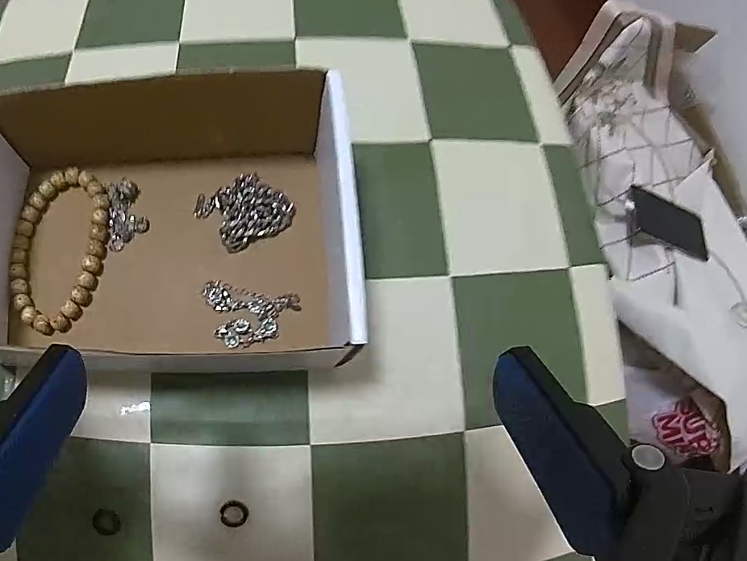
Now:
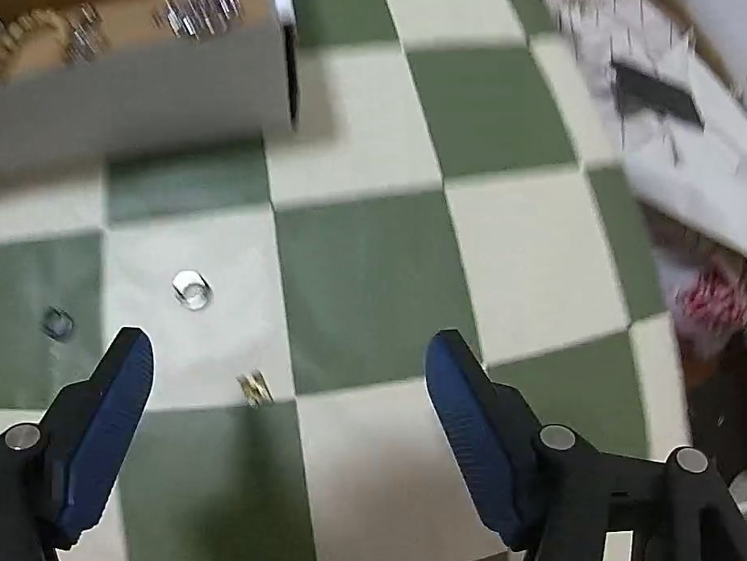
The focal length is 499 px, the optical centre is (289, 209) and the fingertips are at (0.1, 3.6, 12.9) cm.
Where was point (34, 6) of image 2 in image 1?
[66, 163]
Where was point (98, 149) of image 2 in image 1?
[144, 368]
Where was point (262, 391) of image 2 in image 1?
out of view
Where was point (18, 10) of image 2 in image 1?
[49, 162]
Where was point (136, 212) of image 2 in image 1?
[180, 424]
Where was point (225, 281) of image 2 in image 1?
[262, 506]
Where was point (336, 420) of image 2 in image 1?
out of view
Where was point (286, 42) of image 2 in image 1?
[355, 350]
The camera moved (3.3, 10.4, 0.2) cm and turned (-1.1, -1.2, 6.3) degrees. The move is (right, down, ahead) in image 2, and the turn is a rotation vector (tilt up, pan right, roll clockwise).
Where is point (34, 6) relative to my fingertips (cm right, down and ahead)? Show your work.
In image 1: (66, 163)
Lens distortion: too large to triangulate
Depth by eye ≈ 26.0 cm
Right of the camera ≈ -15.7 cm
Down from the camera ≈ -12.5 cm
From the fingertips = (right, down, depth) - fingertips = (-15.7, -12.5, 26.0) - (0.1, 3.6, 12.9) = (-15.8, -16.1, 13.1) cm
Between the fingers? no
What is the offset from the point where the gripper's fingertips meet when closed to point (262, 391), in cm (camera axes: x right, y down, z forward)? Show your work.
In image 1: out of view, so can't triangulate
Depth by eye ≈ 18.2 cm
Right of the camera ≈ -1.0 cm
Down from the camera ≈ 7.0 cm
From the fingertips = (right, down, depth) - fingertips = (-1.0, 7.0, 18.2) - (0.1, 3.6, 12.9) = (-1.1, 3.4, 5.3) cm
Between the fingers? no
